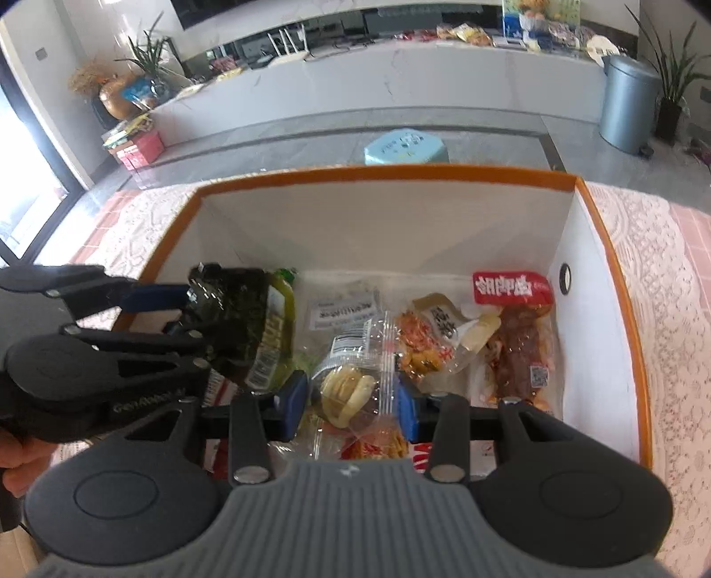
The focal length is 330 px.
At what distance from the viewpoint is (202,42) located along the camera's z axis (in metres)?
1.306

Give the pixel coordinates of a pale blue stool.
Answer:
(403, 146)

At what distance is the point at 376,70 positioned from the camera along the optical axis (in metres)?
1.179

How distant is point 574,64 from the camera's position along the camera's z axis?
0.858 m

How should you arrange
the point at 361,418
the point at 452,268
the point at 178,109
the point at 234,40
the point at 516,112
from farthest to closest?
the point at 178,109
the point at 234,40
the point at 516,112
the point at 452,268
the point at 361,418

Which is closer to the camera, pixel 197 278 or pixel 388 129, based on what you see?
pixel 197 278

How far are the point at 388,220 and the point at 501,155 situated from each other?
101.7 centimetres

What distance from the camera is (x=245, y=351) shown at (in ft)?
0.607

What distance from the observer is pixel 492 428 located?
8.1 cm

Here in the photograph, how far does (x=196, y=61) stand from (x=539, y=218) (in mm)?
2120

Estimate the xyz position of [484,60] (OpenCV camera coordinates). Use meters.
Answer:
(0.537, -0.971, 1.011)

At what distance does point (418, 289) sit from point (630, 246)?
23.6cm

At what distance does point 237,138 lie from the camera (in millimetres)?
1483

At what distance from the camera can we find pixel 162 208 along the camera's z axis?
1.502 ft

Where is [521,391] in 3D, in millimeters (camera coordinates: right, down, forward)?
(107, 58, 185)

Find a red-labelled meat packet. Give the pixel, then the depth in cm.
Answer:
(516,337), 20.4 cm

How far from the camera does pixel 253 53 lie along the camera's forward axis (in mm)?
1364

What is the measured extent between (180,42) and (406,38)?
1.298 meters

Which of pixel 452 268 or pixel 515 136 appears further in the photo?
pixel 515 136

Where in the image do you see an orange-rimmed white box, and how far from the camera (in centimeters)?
(381, 172), 19.7 centimeters
